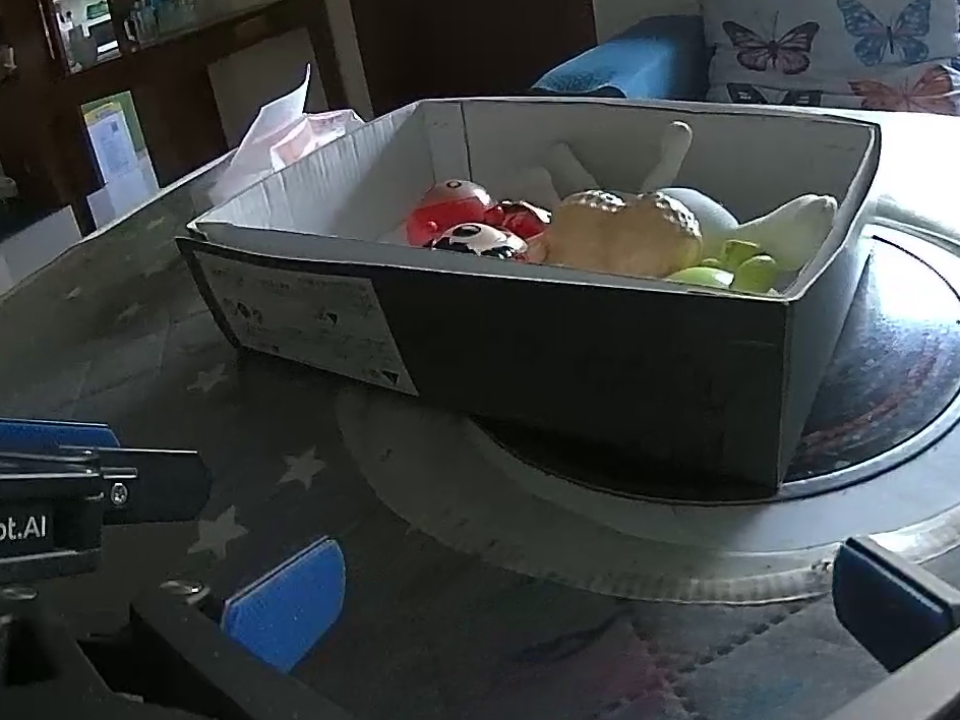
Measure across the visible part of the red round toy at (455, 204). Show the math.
True size ≈ 4.3 cm
Opposite edges: (404, 224), (486, 193)
Apparent size = √((486 - 404)² + (224 - 193)²) = 88 px
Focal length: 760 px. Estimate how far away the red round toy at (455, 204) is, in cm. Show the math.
Depth = focal length × true size / apparent size = 760 × 4.3 / 88 = 37.1 cm
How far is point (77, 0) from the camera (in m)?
3.32
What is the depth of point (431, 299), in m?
0.25
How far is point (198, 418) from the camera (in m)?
0.32
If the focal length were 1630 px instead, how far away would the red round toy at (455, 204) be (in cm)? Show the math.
Depth = focal length × true size / apparent size = 1630 × 4.3 / 88 = 79.6 cm
